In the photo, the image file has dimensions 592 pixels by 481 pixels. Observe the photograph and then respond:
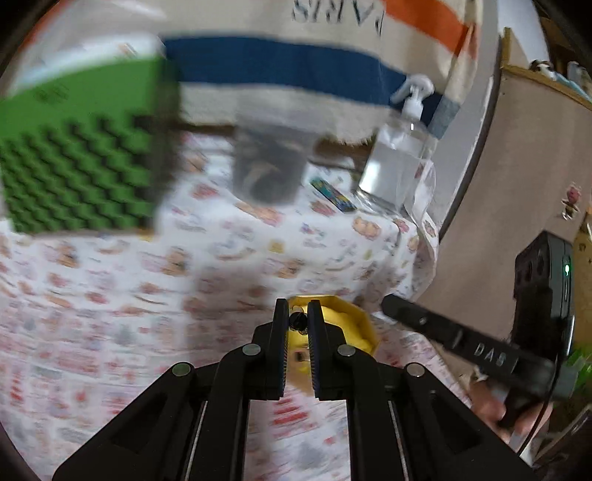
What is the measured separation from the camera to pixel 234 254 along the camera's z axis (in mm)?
227

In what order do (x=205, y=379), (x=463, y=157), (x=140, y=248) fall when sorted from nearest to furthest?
(x=205, y=379)
(x=140, y=248)
(x=463, y=157)

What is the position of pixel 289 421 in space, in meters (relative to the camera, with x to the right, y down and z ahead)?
(-0.005, 0.176, 0.179)

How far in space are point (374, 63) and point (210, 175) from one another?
9.21 inches

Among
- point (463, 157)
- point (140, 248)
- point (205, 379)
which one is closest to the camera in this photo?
point (205, 379)

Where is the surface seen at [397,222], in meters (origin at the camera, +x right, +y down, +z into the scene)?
(0.143, -0.034, 0.290)

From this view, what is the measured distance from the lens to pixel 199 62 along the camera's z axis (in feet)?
0.542

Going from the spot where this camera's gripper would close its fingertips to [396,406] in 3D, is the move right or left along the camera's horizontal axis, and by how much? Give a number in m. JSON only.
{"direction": "right", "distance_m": 0.035}

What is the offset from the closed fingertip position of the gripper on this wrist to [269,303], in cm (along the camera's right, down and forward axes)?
(-3.4, 4.2, 16.7)

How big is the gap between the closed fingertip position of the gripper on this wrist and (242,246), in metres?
0.114

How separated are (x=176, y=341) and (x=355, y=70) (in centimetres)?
36.1

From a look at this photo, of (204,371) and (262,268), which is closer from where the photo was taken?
(204,371)

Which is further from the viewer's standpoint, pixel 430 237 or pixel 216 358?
pixel 430 237

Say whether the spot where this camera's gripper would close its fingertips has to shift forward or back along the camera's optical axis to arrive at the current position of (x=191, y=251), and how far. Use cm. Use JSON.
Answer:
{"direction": "forward", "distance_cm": 7.5}

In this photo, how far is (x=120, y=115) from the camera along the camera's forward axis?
0.303 feet

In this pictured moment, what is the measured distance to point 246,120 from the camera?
0.593 feet

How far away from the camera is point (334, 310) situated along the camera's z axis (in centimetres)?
27.9

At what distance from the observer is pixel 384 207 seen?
1.033 ft

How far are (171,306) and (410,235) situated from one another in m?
0.332

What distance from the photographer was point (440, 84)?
0.191 m

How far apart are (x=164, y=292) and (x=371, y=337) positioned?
9.59 inches

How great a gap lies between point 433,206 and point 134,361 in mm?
492

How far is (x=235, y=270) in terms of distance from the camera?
0.792ft

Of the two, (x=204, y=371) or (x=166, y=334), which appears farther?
(x=166, y=334)

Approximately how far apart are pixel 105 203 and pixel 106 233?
1.93 inches

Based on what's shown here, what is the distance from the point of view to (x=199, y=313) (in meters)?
0.259

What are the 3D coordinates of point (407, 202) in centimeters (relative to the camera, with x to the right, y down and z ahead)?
(16.8, -6.5, 30.4)
